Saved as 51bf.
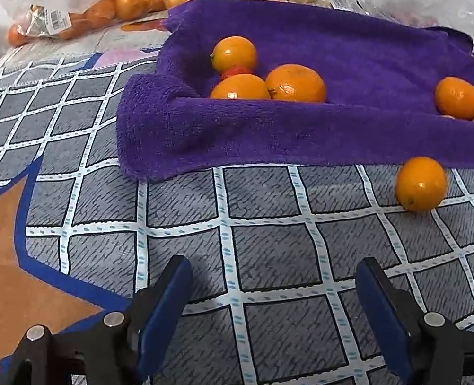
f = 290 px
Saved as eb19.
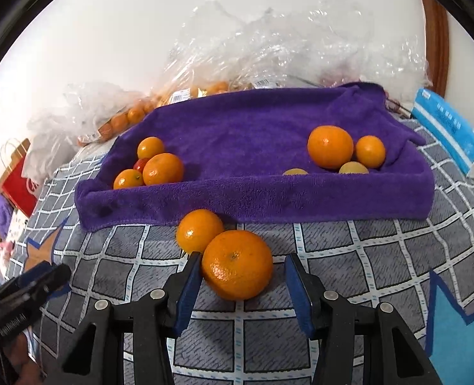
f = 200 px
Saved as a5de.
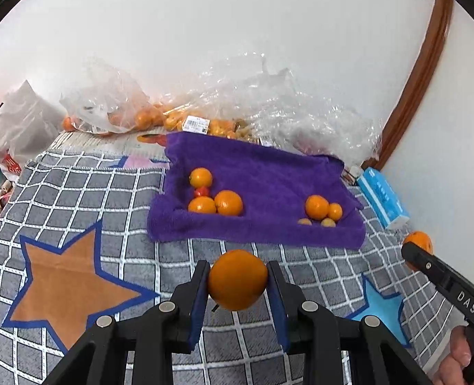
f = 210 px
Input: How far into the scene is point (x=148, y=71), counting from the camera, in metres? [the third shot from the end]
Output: 0.21
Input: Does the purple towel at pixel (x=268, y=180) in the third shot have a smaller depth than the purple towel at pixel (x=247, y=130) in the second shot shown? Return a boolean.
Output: False
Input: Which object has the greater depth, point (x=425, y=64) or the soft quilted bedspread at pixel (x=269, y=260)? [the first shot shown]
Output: point (x=425, y=64)
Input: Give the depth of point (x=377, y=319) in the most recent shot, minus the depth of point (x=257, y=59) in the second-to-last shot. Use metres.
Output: -0.23
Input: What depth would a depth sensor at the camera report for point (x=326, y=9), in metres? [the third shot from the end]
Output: 0.27
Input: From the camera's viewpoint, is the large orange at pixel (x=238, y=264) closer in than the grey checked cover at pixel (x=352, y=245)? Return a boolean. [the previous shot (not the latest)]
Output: True
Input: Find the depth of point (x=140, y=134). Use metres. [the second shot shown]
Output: 0.25
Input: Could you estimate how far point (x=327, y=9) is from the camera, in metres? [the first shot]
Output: 0.27
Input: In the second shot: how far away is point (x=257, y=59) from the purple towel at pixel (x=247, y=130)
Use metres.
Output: 0.17
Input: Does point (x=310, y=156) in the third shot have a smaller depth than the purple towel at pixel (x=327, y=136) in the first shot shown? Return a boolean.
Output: False
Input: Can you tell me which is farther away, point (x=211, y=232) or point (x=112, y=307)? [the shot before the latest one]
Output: point (x=211, y=232)
